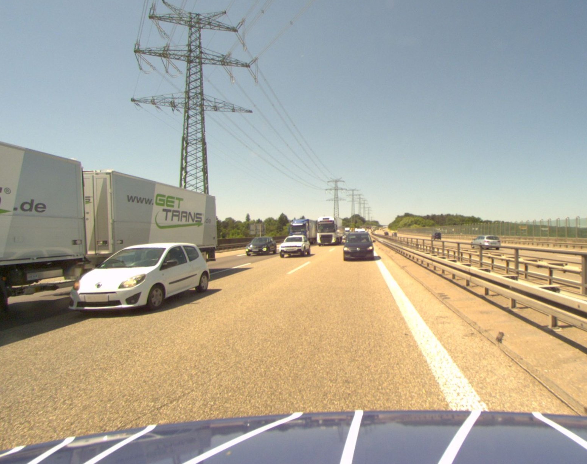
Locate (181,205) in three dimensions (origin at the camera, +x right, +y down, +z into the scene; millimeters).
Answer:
(-4257, -1053, 15084)

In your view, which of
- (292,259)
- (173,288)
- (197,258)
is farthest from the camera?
(292,259)

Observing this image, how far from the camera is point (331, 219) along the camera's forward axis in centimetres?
4580

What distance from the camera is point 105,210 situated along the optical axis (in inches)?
438

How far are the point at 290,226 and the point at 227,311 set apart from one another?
42945 mm

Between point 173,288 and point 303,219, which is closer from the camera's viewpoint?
point 173,288

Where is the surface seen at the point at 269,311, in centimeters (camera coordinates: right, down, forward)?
(-45, 177, 791)

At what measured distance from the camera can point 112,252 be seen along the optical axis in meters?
10.9

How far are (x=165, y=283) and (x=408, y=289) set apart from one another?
248 inches

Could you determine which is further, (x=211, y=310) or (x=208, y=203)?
(x=208, y=203)

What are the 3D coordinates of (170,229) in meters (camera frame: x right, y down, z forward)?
(-4.42, -0.06, 14.20)

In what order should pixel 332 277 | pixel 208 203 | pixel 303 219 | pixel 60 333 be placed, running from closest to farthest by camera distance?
pixel 60 333, pixel 332 277, pixel 208 203, pixel 303 219

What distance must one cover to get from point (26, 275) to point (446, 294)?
387 inches

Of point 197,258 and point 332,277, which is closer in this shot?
point 197,258

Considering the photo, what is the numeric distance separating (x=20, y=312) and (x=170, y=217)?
527cm

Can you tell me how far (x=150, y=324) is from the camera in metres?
7.57

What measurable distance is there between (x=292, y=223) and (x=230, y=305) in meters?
41.9

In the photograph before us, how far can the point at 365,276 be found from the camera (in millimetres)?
12956

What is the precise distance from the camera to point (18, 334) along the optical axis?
758 cm

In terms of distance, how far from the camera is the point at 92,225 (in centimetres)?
1128

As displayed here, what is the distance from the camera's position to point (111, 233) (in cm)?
1095

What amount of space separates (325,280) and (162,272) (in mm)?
5655

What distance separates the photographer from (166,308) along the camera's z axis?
28.6 ft
